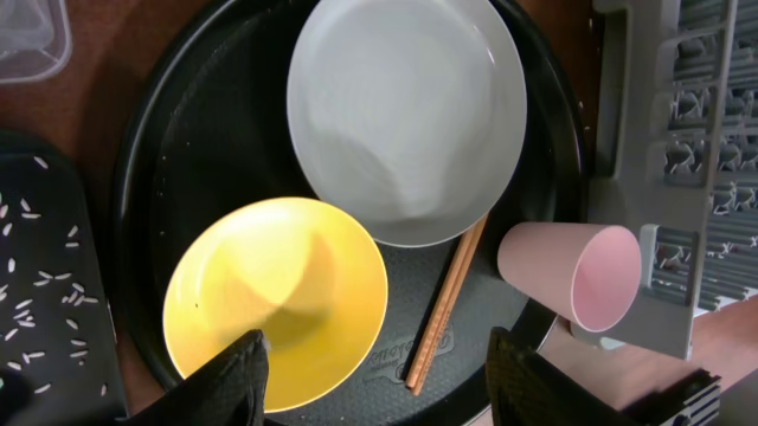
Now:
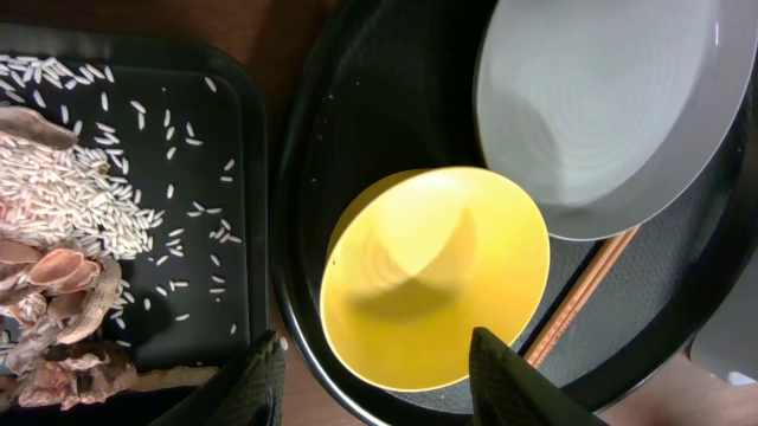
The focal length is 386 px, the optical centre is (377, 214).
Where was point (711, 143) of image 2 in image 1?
[515, 147]
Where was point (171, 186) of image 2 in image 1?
[12, 260]
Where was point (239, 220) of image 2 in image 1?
[94, 281]
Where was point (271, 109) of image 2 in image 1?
[108, 176]
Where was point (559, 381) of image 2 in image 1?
[456, 380]
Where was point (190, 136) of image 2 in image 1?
[26, 211]
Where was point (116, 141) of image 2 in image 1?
out of view
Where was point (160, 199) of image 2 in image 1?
[2, 274]
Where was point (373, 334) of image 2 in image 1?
hidden
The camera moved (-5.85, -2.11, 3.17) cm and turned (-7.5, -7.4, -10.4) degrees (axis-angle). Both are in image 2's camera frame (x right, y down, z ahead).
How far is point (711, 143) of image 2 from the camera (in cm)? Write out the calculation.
Match in image 1: (515, 147)
Lens distortion: small
Without the rotation = (515, 147) rotated by (7.5, 7.4, 10.4) degrees = (595, 121)
Shift in x = 595 - 711 = -116 px
Pixels from centre = 595 - 377 = 218 px
Depth = (focal length × move right - pixels from centre × move ahead) / shift = (386 × (-5.85) - 218 × 3.17) / (-116) = (-2258.1 - 691.06) / (-116) = -2949.16 / (-116) = 25.4 cm
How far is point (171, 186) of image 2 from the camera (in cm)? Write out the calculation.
Match in image 1: (12, 260)
Lens distortion: small
Without the rotation = (12, 260) rotated by (7.5, 7.4, 10.4) degrees = (98, 152)
Shift in x = 98 - 171 = -73 px
Pixels from centre = 98 - 377 = -279 px
Depth = (focal length × move right - pixels from centre × move ahead) / shift = (386 × (-5.85) - (-279) × 3.17) / (-73) = (-2258.1 - (-884.43)) / (-73) = -1373.67 / (-73) = 18.8 cm
